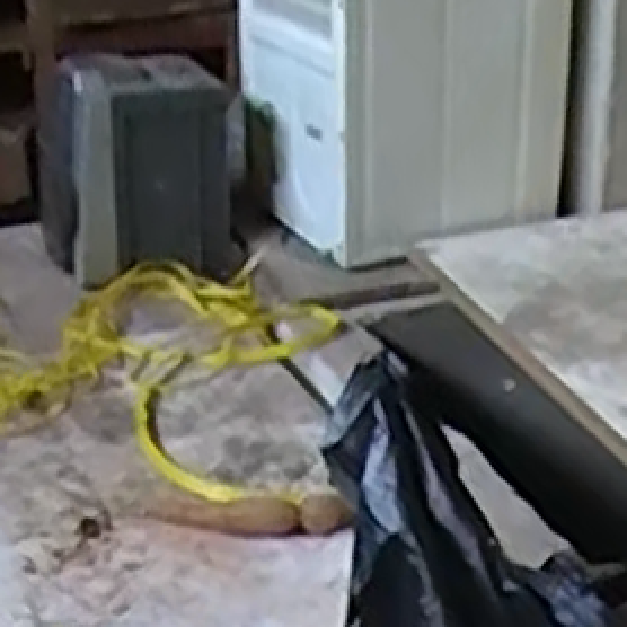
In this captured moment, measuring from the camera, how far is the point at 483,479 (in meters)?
1.38

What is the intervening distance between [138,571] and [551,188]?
32.47 inches

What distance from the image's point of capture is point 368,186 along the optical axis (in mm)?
1741

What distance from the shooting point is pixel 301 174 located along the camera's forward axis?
1.82 meters

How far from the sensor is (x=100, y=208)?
1.77 m

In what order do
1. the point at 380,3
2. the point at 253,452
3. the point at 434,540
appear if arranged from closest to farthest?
the point at 434,540 < the point at 253,452 < the point at 380,3

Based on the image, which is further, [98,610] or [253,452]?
[253,452]

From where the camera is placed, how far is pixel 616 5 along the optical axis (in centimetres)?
176.7

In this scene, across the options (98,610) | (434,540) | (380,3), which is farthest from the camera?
(380,3)

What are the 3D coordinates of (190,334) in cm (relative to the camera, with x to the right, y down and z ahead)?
(-14.2, 2.4, 168.4)

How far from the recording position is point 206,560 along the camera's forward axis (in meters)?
1.25

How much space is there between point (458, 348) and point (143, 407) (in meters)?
0.44

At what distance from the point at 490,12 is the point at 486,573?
942 millimetres

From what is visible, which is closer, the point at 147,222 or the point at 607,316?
the point at 607,316

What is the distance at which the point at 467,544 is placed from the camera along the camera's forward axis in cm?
91.0

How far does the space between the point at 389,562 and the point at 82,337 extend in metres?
0.83

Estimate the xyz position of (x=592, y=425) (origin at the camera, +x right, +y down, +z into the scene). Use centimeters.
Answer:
(26.3, 10.7, 142.5)

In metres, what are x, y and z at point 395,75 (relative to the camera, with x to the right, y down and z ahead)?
(0.090, -0.266, 1.694)

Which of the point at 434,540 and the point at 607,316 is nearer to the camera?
the point at 434,540

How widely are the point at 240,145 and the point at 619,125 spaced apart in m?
0.47

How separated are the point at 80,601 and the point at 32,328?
2.171ft

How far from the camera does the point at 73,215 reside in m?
1.78

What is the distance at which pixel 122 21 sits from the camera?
2913 mm
